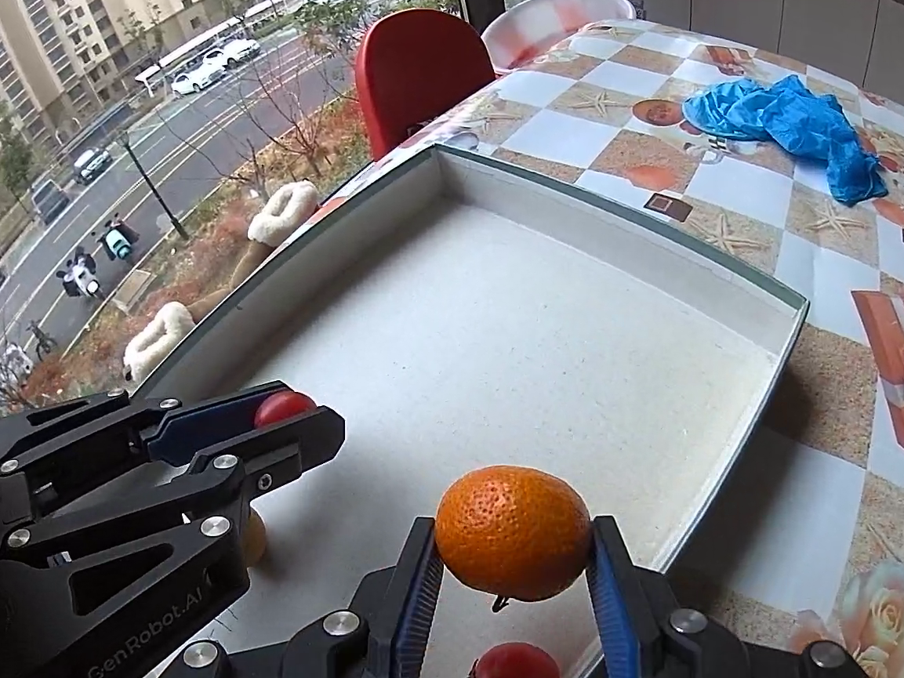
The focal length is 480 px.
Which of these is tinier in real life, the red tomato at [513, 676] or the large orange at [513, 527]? the red tomato
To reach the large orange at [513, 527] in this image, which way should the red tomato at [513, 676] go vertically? up
